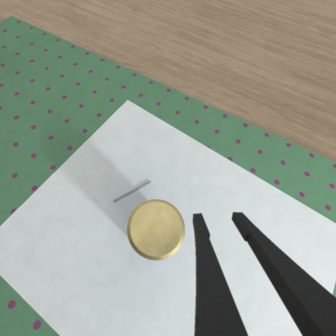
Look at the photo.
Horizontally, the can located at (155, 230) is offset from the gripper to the left.
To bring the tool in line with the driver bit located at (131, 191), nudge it left.
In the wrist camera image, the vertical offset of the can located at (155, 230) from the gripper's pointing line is 5.6 centimeters down.
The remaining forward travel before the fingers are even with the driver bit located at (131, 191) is 18.0 centimeters.
